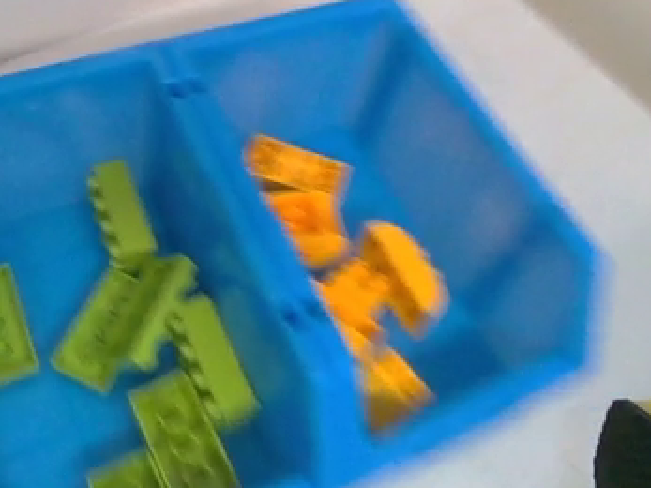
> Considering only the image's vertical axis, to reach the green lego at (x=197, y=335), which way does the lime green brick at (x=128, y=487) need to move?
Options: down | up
up
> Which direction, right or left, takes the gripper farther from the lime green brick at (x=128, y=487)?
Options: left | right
right
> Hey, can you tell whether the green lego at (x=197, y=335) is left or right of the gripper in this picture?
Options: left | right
left
